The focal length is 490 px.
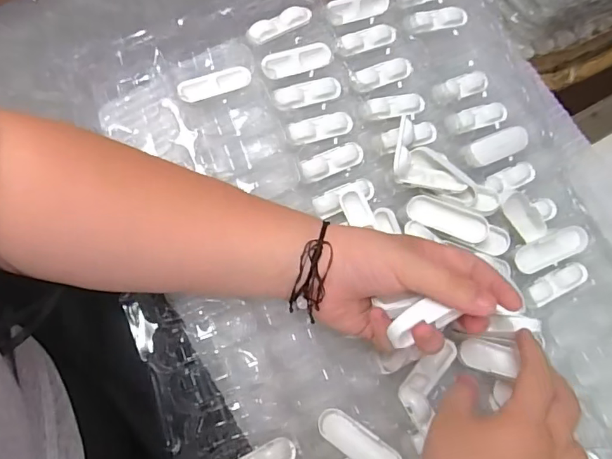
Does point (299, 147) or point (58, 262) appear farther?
point (299, 147)

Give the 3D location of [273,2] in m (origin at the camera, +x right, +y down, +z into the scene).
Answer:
(-0.028, -0.193, 0.414)

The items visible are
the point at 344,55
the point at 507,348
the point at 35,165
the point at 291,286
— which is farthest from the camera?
the point at 344,55

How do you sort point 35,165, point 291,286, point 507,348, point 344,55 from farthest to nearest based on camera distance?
point 344,55 > point 507,348 > point 291,286 > point 35,165

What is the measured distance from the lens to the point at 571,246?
43.1 cm

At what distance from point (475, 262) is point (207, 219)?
0.615 ft

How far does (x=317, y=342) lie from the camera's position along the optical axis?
1.299ft

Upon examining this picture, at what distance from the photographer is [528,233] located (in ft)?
1.47

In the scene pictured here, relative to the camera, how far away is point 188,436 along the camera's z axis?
35.0 cm

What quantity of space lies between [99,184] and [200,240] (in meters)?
0.07

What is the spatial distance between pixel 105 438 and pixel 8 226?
208 mm

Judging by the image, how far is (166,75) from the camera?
41.0 cm

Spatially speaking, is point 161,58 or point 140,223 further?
point 161,58

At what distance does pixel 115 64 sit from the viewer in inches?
16.39

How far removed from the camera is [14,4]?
125.1 cm

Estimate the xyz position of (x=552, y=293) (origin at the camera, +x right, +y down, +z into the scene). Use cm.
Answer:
(21.2, 5.5, 43.6)

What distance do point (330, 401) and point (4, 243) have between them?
0.848 feet

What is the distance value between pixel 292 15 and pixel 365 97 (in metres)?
0.10

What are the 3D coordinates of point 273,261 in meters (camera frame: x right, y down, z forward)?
(-0.022, 0.021, 0.317)

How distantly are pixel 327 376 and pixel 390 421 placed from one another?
0.203ft

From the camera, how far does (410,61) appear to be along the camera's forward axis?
0.46 meters

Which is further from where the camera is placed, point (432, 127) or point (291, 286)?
point (432, 127)

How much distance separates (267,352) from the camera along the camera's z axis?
383mm
